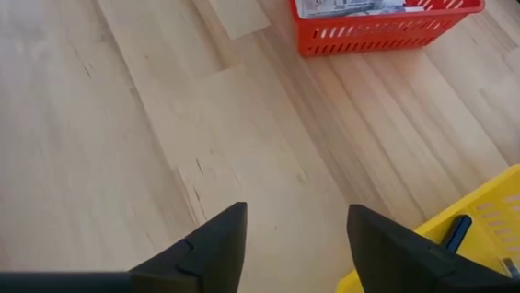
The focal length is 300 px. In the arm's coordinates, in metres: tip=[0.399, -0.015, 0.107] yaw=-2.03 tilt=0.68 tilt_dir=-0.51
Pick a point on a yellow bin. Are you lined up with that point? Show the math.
Yellow bin: pixel (499, 203)
Going straight down, the gripper lands at: (282, 237)
Gap right in the picture ~ 0.154 m
Gap up in the picture ~ 0.022 m
Picture right, in the arm's axes = (cos(yaw), sin(yaw)) = (cos(-2.03), sin(-2.03)) = (-0.443, -0.896)
Picture up, in the arm's axes = (-sin(yaw), cos(yaw)) = (0.896, -0.443)
Move = gap right * picture right + gap up * picture up = 0.154 * (-0.443, -0.896) + 0.022 * (0.896, -0.443) = (-0.049, -0.148) m
Target = tip + move = (0.399, -0.015) + (-0.049, -0.148) = (0.350, -0.163) m
Length of the move = sqrt((-0.049)**2 + (-0.148)**2) = 0.156 m
Lined up (within 0.02 m)? 0.156 >= 0.02, so no
